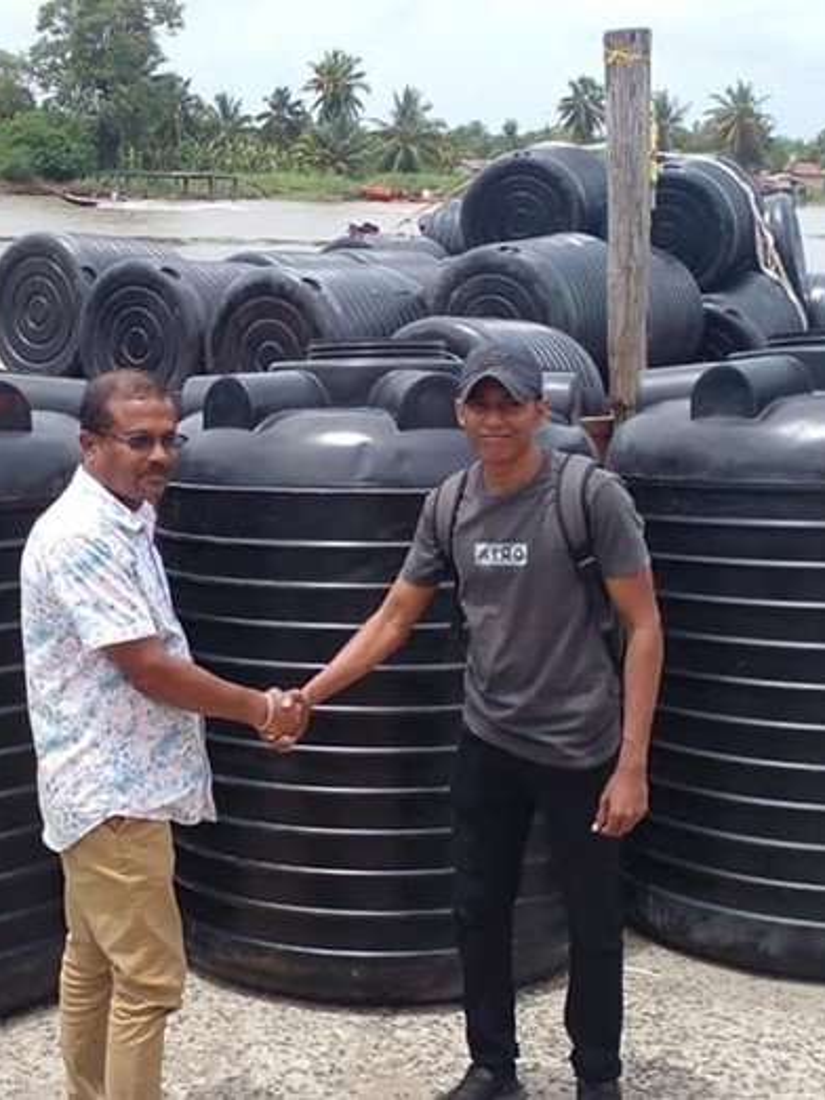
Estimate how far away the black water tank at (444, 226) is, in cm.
1064.1
